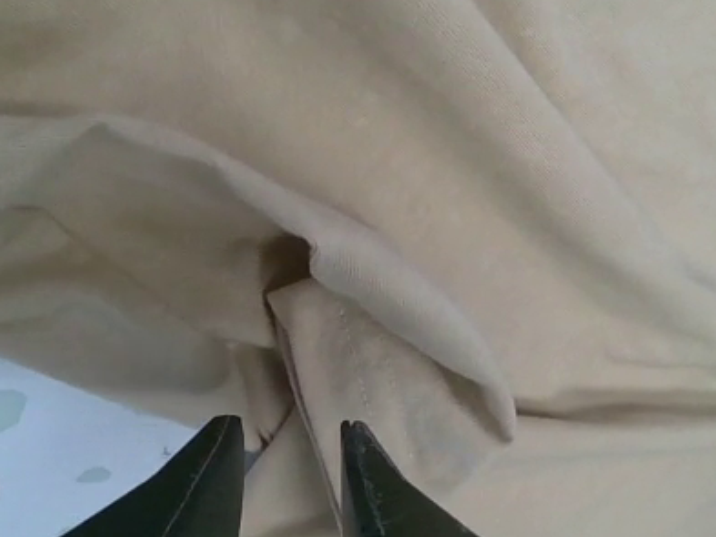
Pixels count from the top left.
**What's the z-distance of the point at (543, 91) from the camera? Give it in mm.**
204 mm

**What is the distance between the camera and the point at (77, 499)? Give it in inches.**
7.2 in

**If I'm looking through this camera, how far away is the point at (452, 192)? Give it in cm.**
20.2 cm

